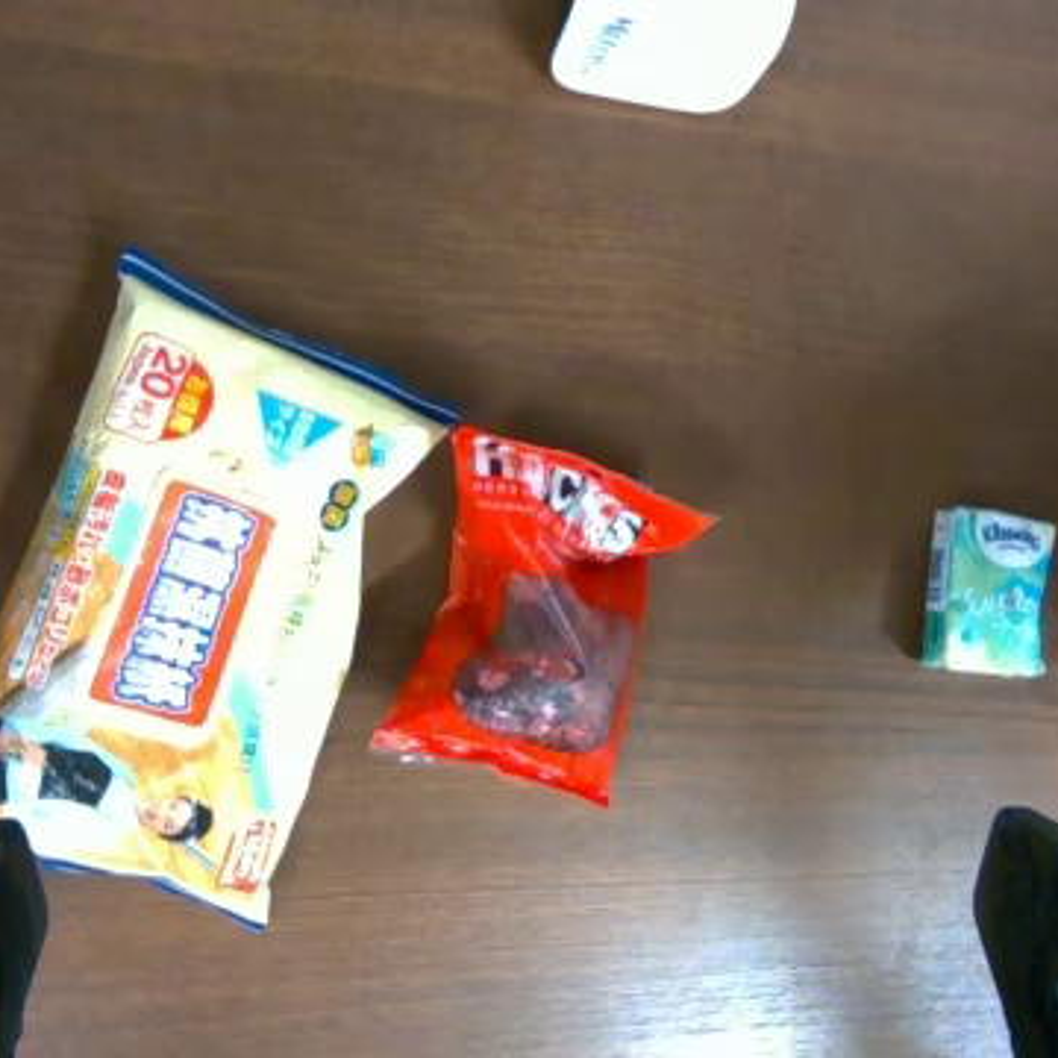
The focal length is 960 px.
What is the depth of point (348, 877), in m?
0.39
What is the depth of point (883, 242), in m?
0.46
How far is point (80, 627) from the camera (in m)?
0.34
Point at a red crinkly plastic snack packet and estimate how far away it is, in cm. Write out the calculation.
Pixel: (518, 692)
Edges: (505, 770), (588, 463)
Span in pixels = √((588 - 505)² + (770 - 463)²) = 318 px
Real span ≈ 12.3 cm
Depth = focal length × real span / span in pixels = 960 × 12.3 / 318 = 37.1 cm
